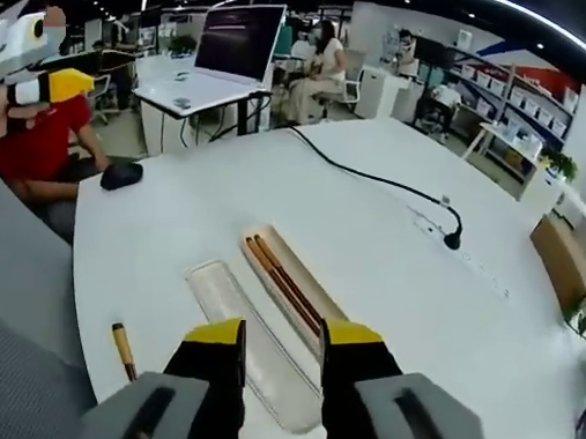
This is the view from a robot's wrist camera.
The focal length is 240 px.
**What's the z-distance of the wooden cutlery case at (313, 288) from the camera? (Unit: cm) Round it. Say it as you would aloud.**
twenty-nine centimetres

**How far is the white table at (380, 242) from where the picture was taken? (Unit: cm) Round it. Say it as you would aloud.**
thirty-nine centimetres

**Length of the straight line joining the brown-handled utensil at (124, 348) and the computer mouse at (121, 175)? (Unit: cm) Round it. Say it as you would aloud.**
thirty-four centimetres

